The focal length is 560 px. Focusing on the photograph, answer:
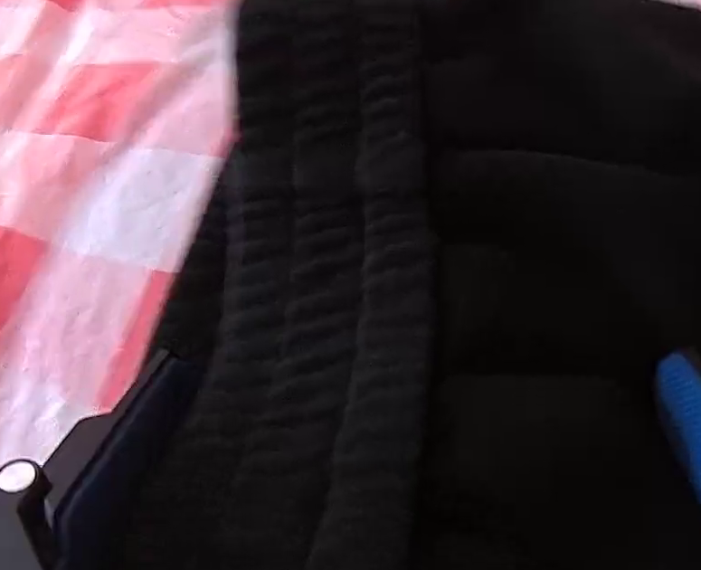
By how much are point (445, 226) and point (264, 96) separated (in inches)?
2.03

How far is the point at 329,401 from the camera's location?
0.317ft

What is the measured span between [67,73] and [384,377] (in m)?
0.277

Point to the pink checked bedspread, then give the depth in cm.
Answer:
(84, 112), 25.0 cm

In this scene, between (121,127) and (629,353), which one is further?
(121,127)

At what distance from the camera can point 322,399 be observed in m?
0.097

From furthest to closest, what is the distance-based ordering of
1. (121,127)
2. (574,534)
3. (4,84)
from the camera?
1. (4,84)
2. (121,127)
3. (574,534)

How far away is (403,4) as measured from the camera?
0.125 meters

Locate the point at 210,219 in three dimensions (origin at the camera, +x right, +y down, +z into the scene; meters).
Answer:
(-0.034, -0.015, 0.130)

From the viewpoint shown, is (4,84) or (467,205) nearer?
(467,205)

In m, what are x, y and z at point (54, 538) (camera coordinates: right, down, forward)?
(-0.044, 0.038, 0.067)

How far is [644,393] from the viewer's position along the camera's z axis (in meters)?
0.101

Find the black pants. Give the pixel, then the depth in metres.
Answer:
(609, 293), 0.109 metres

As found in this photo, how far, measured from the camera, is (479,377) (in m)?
0.097

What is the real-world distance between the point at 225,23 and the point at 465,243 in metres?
0.234

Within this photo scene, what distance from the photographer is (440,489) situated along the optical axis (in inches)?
3.33

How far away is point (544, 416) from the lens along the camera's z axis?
9.2cm

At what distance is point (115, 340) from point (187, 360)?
8.3 cm

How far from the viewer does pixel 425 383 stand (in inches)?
3.72
